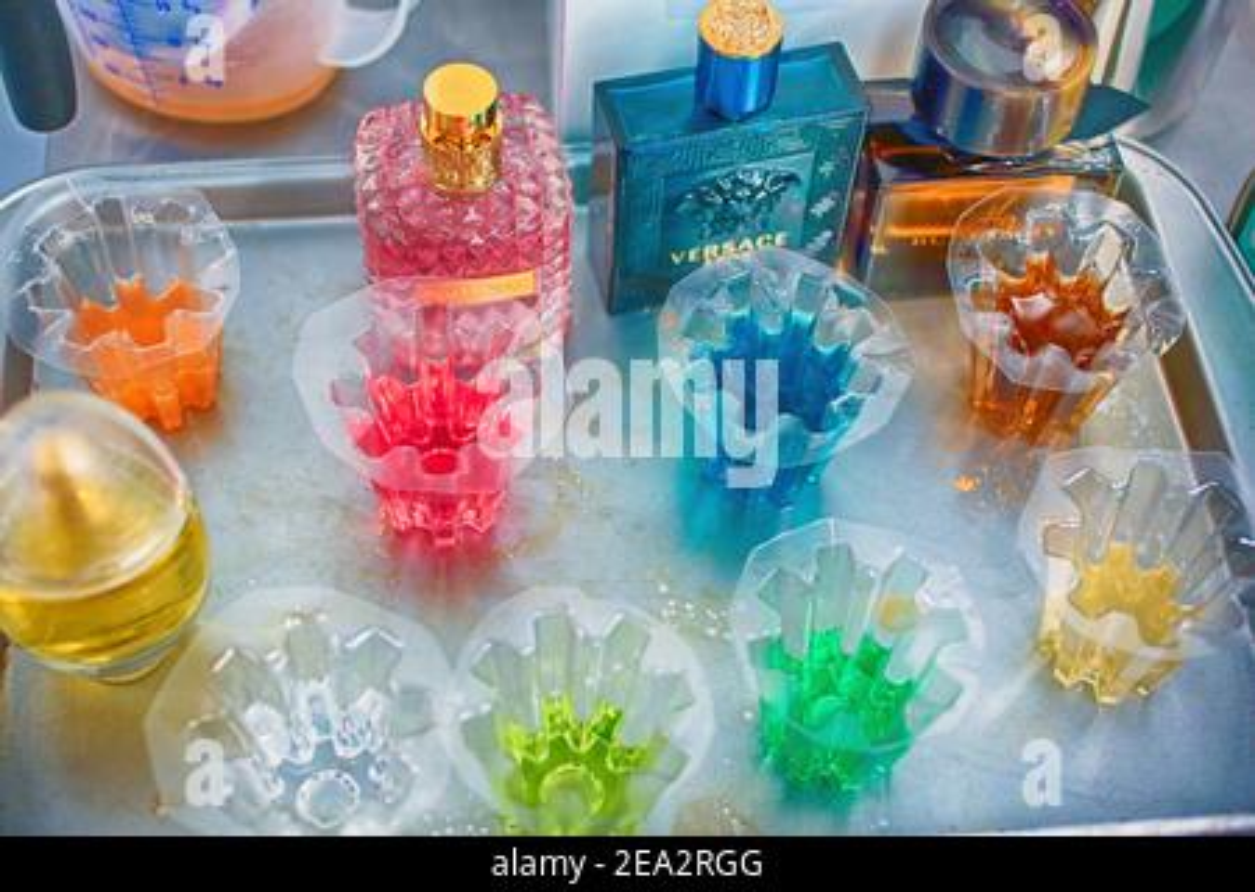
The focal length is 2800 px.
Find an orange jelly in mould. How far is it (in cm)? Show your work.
Position in the image: (151, 349)
Endpoints: (82, 302), (216, 397)
Size in pixels = sqrt((216 - 82)**2 + (397 - 302)**2) = 164 px
Actual size ~ 5.0 cm
Distance = focal length * actual size / size in pixels = 2800 * 5.0 / 164 = 85.4 cm
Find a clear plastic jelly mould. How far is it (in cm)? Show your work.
Position in the image: (302, 720)
Endpoints: (149, 740), (447, 701)
Size in pixels = sqrt((447 - 149)**2 + (740 - 701)**2) = 301 px
Actual size ~ 8.7 cm
Distance = focal length * actual size / size in pixels = 2800 * 8.7 / 301 = 80.9 cm
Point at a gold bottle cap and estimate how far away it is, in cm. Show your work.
Position in the image: (461, 126)
Endpoints: (458, 62), (467, 190)
Size in pixels = sqrt((467 - 458)**2 + (190 - 62)**2) = 128 px
Actual size ~ 3.8 cm
Distance = focal length * actual size / size in pixels = 2800 * 3.8 / 128 = 83.1 cm
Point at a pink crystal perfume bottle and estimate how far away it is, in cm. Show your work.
Position in the image: (469, 196)
Endpoints: (402, 104), (564, 330)
Size in pixels = sqrt((564 - 402)**2 + (330 - 104)**2) = 278 px
Actual size ~ 8.4 cm
Distance = focal length * actual size / size in pixels = 2800 * 8.4 / 278 = 84.6 cm
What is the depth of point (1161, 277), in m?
0.887
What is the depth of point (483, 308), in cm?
85.1
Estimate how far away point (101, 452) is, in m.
0.775
